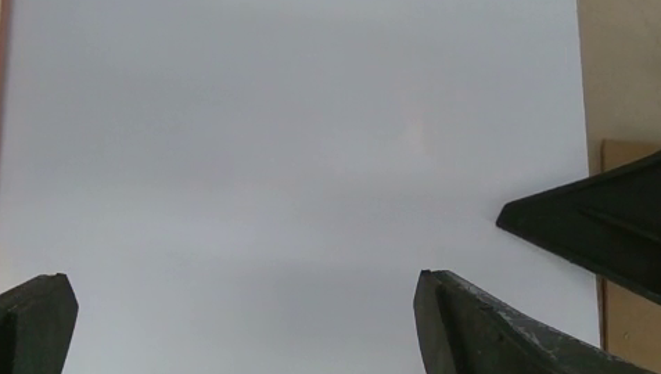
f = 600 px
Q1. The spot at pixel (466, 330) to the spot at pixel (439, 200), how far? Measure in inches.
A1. 9.0

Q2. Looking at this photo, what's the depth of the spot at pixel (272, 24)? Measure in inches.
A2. 13.1

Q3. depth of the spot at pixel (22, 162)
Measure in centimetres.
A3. 28.7

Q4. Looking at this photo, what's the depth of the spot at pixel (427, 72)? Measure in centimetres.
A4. 35.5

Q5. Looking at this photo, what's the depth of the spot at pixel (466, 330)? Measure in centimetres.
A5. 12.3

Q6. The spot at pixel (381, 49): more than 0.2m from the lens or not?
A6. yes

